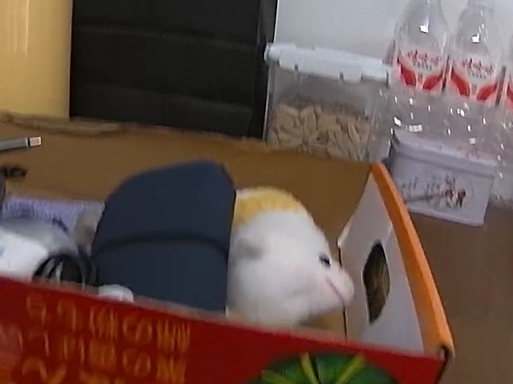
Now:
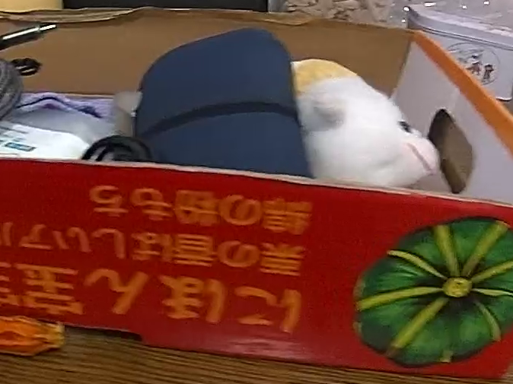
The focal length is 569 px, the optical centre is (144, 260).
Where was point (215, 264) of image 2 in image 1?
[119, 369]
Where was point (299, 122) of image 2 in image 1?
[227, 253]
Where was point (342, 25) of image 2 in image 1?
[308, 155]
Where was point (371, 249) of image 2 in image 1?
[246, 371]
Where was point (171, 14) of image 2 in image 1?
[153, 133]
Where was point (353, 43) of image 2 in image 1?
[315, 173]
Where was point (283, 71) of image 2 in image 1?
[226, 206]
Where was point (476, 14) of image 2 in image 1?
[458, 140]
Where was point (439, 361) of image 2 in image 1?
out of view
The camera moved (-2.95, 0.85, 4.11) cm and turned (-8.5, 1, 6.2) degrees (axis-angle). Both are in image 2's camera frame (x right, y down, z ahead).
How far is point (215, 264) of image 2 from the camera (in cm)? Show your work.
Match in image 1: (119, 369)
Lens distortion: small
Corrected for the turn = (119, 369) rotated by (8.5, -1, -6.2) degrees = (117, 286)
Shift in x = 117 - 215 = -98 px
Pixels from centre = 117 - 144 = -27 px
Depth = (focal length × move right - pixels from centre × move ahead) / shift = (569 × (-2.95) - (-27) × 4.11) / (-98) = (-1678.55 - (-110.97)) / (-98) = -1567.58 / (-98) = 16.0 cm
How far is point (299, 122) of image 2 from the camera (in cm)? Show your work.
Match in image 1: (227, 253)
Lens distortion: too large to triangulate
Depth by eye ≈ 20.5 cm
